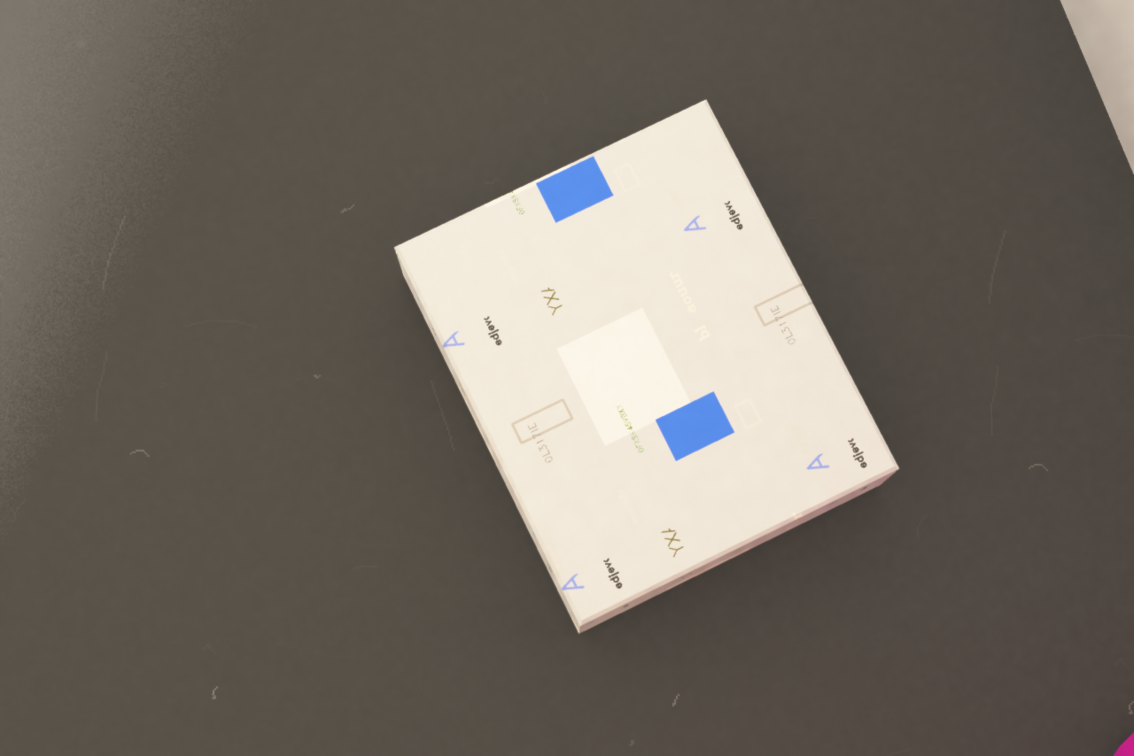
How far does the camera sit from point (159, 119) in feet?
1.54

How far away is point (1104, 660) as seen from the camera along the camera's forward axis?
44.9 cm

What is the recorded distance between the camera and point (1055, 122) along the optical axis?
0.47 meters

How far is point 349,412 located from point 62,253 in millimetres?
72

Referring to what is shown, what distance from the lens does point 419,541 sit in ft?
1.49

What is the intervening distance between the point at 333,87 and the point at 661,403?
0.350 feet

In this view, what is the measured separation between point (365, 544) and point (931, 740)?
4.95 inches

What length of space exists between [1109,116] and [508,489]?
0.16 meters

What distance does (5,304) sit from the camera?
0.46m

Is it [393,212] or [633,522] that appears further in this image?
[393,212]

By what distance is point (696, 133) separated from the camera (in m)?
0.44

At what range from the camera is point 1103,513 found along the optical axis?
45.5cm

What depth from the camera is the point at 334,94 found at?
47.0 centimetres

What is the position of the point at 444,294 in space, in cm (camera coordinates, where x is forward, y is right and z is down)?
(43.4, -2.5, -1.7)

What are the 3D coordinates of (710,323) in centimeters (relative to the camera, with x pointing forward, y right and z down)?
(43.3, 2.9, -1.1)

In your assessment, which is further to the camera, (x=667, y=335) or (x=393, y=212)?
(x=393, y=212)

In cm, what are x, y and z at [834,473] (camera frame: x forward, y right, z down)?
(42.8, 5.3, 1.9)

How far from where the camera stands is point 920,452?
45.7cm

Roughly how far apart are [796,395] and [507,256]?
0.214 feet

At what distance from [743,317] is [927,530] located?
6.4 centimetres
